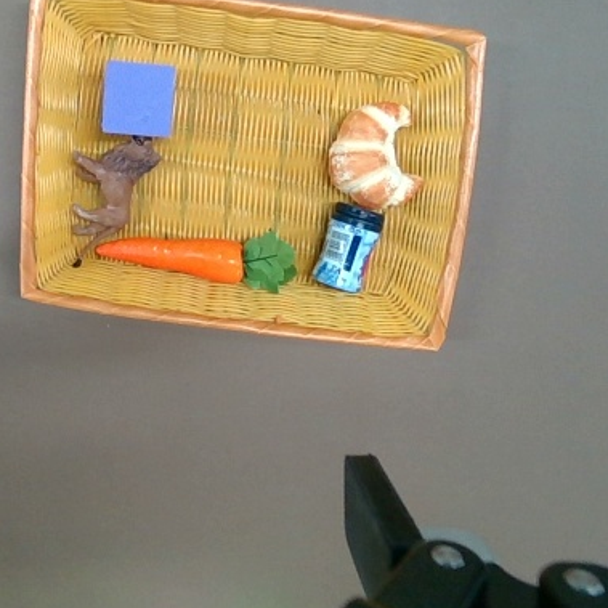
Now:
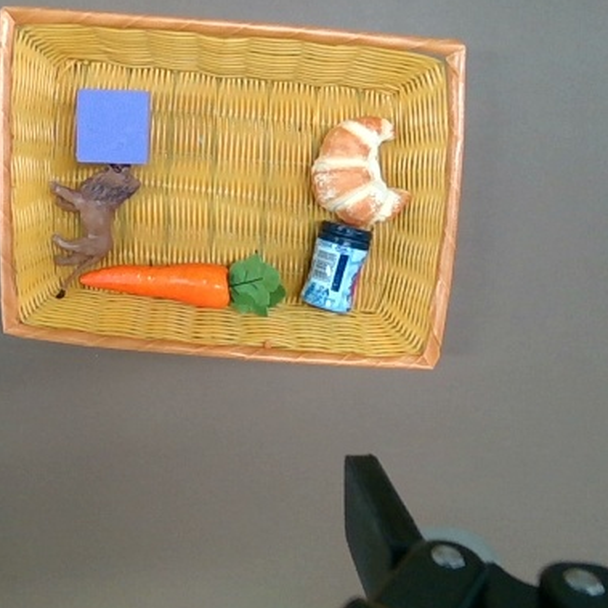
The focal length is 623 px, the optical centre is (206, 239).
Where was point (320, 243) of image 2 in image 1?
[333, 223]
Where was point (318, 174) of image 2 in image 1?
[336, 155]
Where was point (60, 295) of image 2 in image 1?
[76, 265]
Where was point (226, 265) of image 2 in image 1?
[241, 242]
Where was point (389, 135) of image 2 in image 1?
[405, 121]
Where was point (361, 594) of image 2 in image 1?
on the gripper
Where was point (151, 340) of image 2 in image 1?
[165, 311]
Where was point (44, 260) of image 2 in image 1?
[62, 229]
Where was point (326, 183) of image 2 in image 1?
[343, 165]
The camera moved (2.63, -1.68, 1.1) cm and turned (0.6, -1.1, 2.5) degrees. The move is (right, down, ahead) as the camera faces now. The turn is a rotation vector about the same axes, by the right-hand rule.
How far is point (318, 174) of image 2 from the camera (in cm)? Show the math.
Match in image 1: (336, 155)
Lens distortion: small
With the camera's turn undone = (336, 155) rotated by (-0.6, 1.1, -2.5) degrees = (345, 155)
Shift in x = 345 − 318 = 27 px
Pixels from centre = 345 − 206 = 139 px
Depth = (focal length × move right − pixels from centre × move ahead) / shift = (623 × 2.63 − 139 × 1.1) / 27 = (1638.49 − 152.9) / 27 = 1485.59 / 27 = 55.0 cm
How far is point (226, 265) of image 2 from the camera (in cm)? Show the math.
Match in image 1: (241, 242)
Lens distortion: small
With the camera's turn undone = (241, 242) rotated by (-0.6, 1.1, -2.5) degrees = (253, 247)
Shift in x = 253 − 226 = 27 px
Pixels from centre = 253 − 206 = 47 px
Depth = (focal length × move right − pixels from centre × move ahead) / shift = (623 × 2.63 − 47 × 1.1) / 27 = (1638.49 − 51.7) / 27 = 1586.79 / 27 = 58.8 cm
